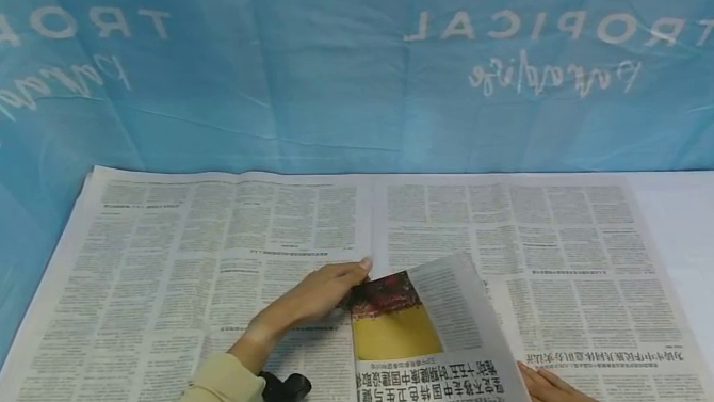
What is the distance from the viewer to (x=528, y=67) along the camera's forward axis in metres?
0.633

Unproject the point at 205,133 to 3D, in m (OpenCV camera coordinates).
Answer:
(-0.199, -0.097, 0.697)

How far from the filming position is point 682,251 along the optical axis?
0.643 meters

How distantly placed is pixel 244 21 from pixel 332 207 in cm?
27.1

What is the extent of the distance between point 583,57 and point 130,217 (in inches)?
24.55

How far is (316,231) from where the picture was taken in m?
0.675

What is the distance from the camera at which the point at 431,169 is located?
0.753 m

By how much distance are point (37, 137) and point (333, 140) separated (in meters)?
0.352

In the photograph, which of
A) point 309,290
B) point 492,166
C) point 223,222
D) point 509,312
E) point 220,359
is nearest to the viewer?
point 220,359

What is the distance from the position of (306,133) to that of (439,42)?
0.714ft

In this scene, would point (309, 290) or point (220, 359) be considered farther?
point (309, 290)

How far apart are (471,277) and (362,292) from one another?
6.35 inches

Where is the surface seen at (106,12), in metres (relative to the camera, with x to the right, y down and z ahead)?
(-0.258, -0.215, 0.569)

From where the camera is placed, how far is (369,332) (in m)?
0.574

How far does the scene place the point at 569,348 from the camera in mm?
550

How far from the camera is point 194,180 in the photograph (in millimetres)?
743

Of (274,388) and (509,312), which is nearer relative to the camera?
(274,388)

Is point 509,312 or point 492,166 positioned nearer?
point 509,312

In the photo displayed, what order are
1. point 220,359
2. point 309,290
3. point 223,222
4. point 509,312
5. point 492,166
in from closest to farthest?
1. point 220,359
2. point 309,290
3. point 509,312
4. point 223,222
5. point 492,166

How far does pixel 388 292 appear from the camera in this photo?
559 millimetres

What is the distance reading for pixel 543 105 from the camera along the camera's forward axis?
0.676 m

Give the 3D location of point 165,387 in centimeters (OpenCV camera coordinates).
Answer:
(-20.3, 22.0, 53.8)

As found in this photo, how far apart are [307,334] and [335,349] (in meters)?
0.040
